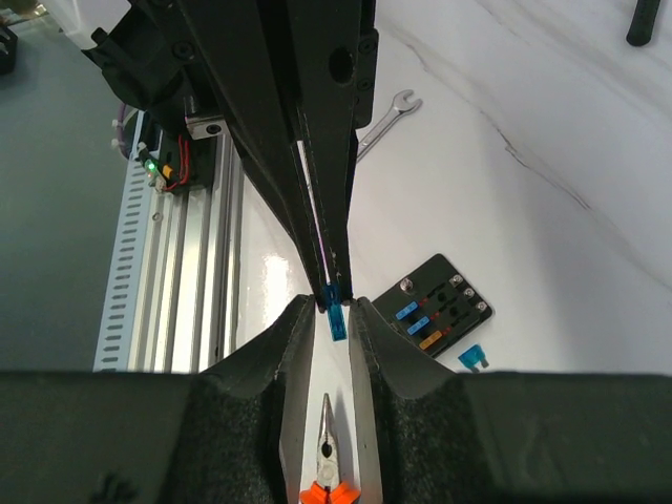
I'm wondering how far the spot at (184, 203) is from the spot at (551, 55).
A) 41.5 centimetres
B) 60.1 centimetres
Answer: A) 41.5 centimetres
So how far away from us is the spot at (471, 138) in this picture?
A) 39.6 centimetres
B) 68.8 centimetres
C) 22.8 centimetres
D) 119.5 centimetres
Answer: A) 39.6 centimetres
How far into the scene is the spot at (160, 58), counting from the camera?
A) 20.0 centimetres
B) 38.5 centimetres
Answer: B) 38.5 centimetres
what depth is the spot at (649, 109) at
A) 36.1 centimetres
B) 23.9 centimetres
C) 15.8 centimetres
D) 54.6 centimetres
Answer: A) 36.1 centimetres
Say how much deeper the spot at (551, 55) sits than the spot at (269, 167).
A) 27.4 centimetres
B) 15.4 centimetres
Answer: A) 27.4 centimetres
